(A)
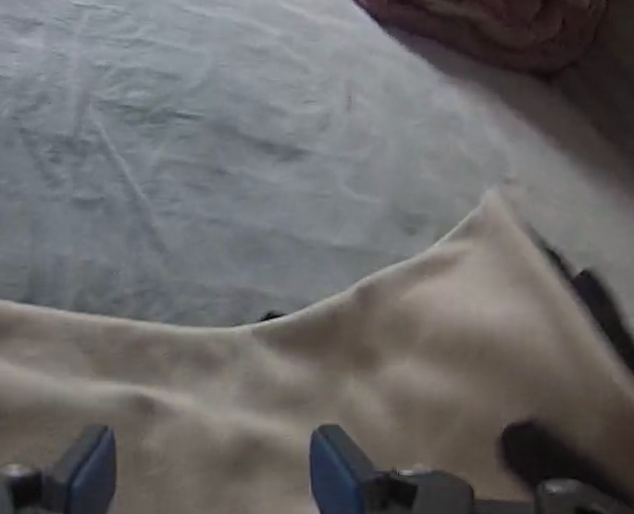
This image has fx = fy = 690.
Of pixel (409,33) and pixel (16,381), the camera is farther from pixel (409,33).
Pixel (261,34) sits 65 cm from the camera.
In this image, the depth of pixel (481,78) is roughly 83 cm.
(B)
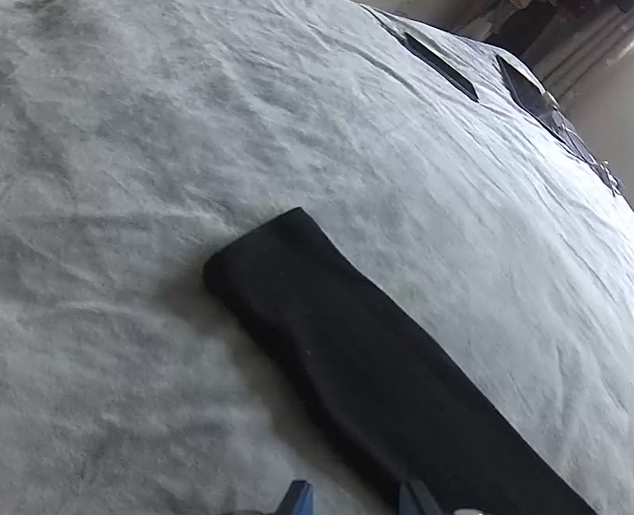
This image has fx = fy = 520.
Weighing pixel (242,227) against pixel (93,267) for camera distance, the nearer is pixel (93,267).
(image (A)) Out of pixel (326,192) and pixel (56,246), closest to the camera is pixel (56,246).
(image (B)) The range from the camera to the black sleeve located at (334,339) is 25 cm.
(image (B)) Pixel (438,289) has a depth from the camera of 35 cm.
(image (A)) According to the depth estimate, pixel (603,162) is 77 cm from the camera.
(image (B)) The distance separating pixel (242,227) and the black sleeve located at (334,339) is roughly 8 cm.
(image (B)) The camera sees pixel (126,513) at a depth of 15 cm.
